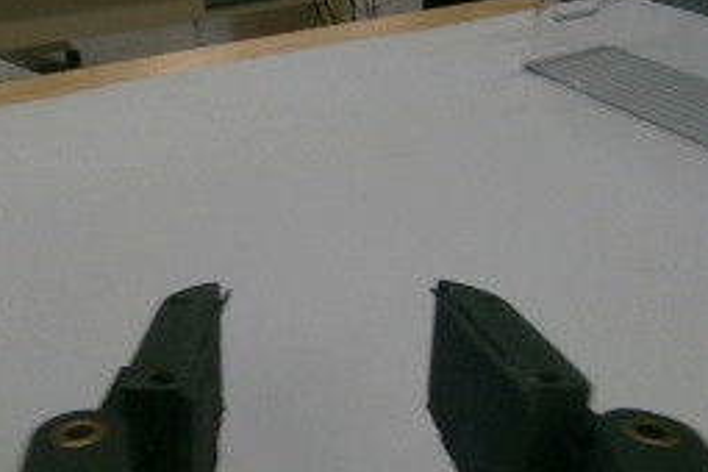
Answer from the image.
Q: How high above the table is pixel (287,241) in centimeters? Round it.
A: 0
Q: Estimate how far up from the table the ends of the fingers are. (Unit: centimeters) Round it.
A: 7
